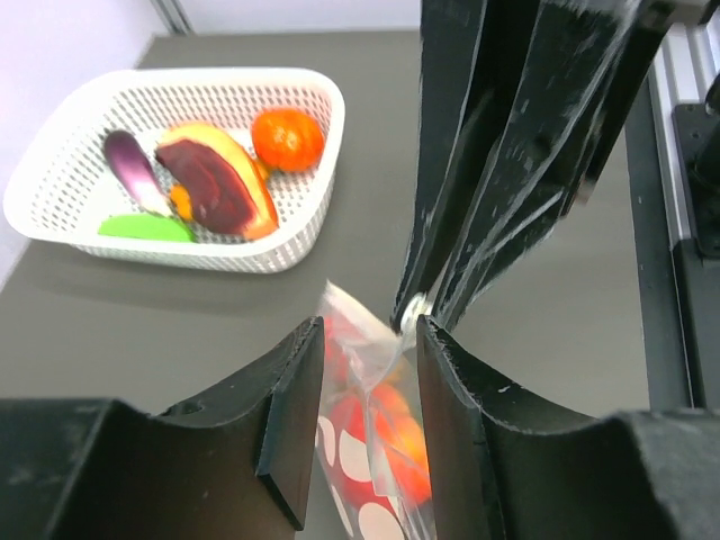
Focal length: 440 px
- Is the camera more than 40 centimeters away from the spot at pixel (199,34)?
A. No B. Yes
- B. Yes
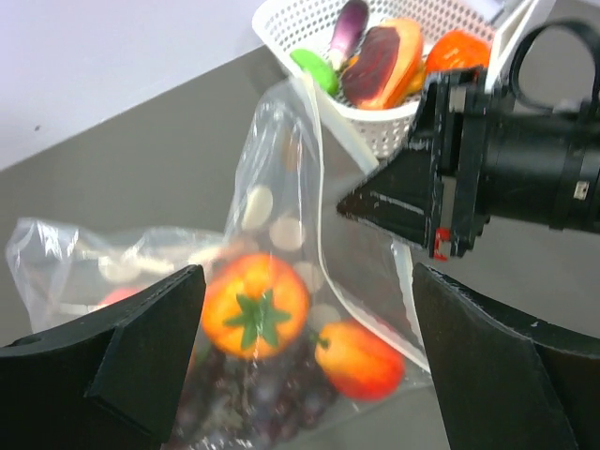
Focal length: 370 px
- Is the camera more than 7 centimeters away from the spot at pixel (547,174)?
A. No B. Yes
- B. Yes
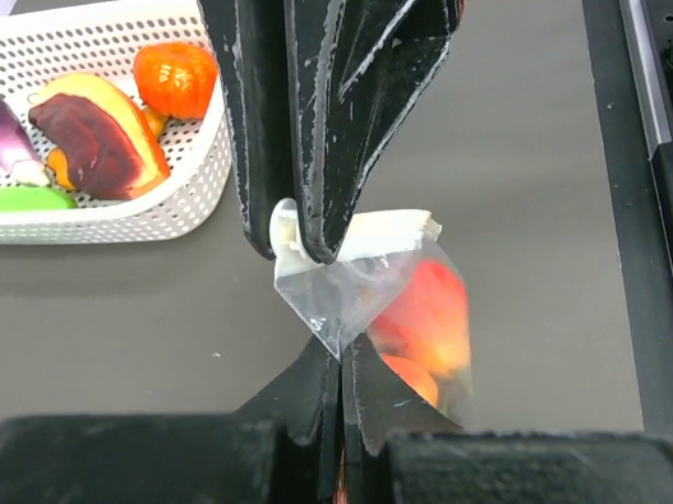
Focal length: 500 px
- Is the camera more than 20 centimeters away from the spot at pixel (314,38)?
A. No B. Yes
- A. No
